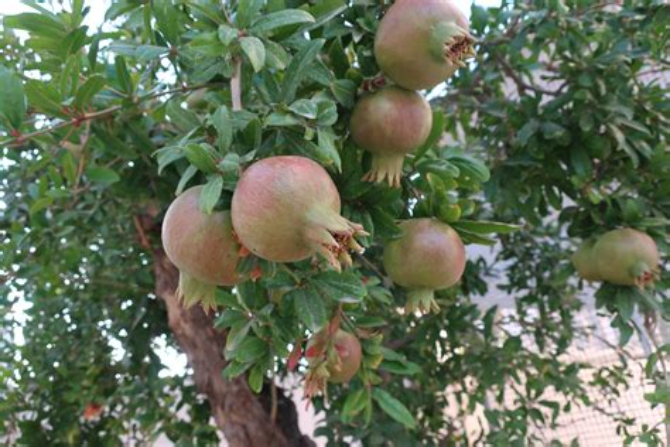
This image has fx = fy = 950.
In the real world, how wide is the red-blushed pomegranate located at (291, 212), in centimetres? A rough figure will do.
Maybe 7 cm.
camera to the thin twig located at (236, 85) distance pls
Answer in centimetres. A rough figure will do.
Its depth is about 75 cm.
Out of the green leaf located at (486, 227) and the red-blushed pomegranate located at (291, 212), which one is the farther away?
The green leaf is further.
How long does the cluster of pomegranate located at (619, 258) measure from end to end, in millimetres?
Looks like 106 mm.
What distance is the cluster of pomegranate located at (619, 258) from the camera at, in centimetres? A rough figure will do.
116 cm, roughly.
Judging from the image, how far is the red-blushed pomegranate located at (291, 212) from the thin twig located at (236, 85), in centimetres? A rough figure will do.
I'd say 14 cm.
